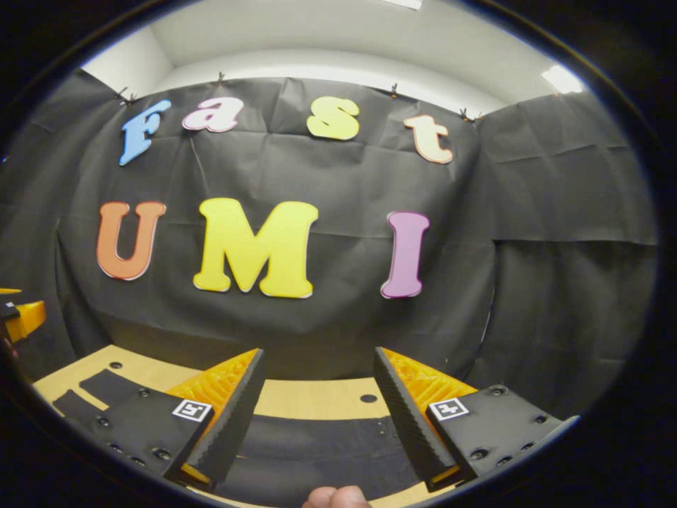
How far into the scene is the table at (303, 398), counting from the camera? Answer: Approx. 509 millimetres
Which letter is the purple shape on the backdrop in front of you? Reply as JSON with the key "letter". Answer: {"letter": "I"}
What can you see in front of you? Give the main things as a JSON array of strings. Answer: ["gripper jaws", "colourful letters", "black cloth backdrop", "wooden table", "fingertips", "ceiling light", "white wall"]
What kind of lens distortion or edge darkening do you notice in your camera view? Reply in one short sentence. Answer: The view has a curved fisheye look, with black surrounding the rounded image.
